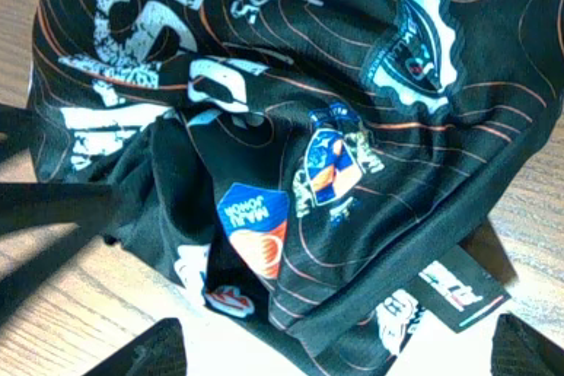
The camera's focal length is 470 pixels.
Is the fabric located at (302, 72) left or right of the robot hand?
Left.
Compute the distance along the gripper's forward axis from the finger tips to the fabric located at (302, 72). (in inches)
About 4.8 inches.
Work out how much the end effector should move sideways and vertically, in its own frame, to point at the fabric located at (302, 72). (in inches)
Left: 0.6 inches / up: 1.2 inches.
